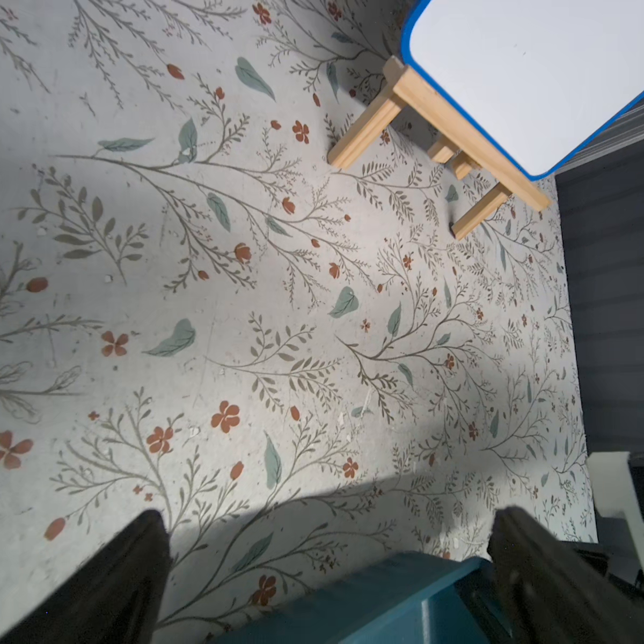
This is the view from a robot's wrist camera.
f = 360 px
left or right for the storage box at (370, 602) right
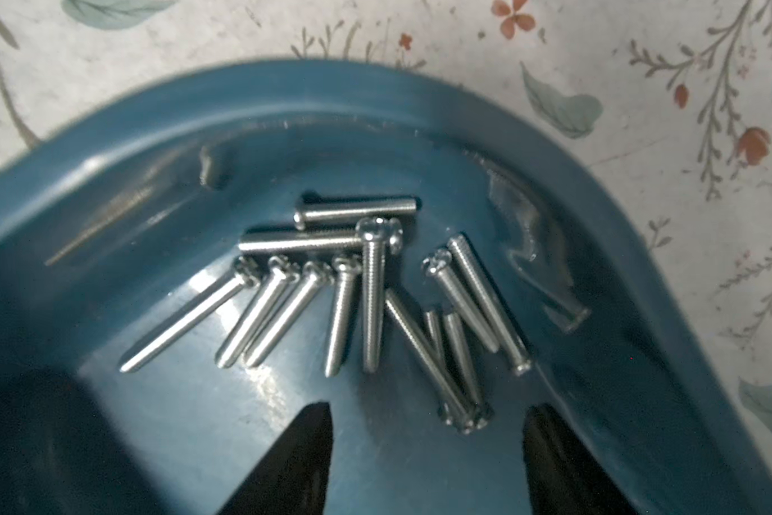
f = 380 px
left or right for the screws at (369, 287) left
